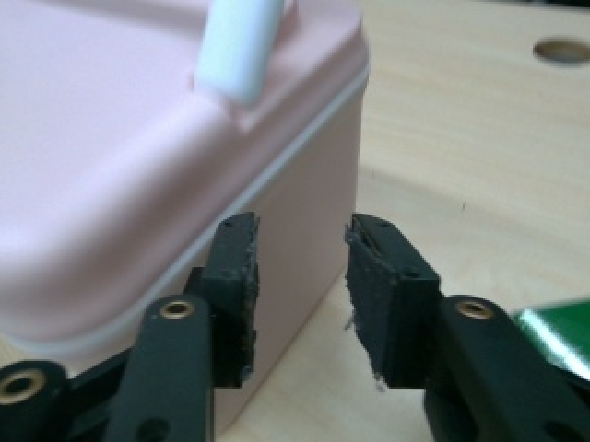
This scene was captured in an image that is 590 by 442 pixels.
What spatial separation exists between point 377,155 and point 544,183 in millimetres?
112

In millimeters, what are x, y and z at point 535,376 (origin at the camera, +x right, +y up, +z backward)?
(33, -22, -57)

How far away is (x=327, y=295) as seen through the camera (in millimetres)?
238

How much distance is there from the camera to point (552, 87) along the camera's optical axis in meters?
0.344

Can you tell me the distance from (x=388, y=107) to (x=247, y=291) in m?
0.307

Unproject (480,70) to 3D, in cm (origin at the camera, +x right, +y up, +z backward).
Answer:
(16.6, 13.5, -37.0)

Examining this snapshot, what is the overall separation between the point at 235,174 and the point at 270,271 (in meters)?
0.060

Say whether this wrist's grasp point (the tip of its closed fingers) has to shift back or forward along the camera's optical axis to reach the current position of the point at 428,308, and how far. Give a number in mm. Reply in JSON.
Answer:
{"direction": "back", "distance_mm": 36}

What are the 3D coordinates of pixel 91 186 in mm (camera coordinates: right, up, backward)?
(-51, 9, -97)

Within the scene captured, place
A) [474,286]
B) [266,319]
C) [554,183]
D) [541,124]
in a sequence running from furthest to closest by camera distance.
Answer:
1. [541,124]
2. [554,183]
3. [474,286]
4. [266,319]

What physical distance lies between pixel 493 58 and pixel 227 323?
0.401m

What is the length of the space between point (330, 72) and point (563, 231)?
0.192 m

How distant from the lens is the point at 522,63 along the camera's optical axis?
0.370 meters

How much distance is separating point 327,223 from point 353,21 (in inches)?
3.57

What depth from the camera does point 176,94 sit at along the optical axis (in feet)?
0.396

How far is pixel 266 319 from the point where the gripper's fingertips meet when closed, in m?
0.083

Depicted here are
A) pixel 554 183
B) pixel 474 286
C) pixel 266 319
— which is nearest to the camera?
pixel 266 319

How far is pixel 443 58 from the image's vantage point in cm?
38.9

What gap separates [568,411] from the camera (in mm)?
52

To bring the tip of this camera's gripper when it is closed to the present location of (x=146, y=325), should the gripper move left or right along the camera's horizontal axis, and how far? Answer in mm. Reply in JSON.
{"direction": "left", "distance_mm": 26}

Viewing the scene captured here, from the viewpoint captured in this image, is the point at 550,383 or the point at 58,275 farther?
the point at 58,275

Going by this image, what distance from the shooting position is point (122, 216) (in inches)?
3.82

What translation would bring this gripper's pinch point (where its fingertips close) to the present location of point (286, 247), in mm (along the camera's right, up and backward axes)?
(-5, -5, -60)

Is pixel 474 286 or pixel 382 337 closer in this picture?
pixel 382 337

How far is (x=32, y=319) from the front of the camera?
91mm

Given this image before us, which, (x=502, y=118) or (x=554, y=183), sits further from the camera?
(x=502, y=118)

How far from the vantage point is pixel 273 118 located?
5.12 inches
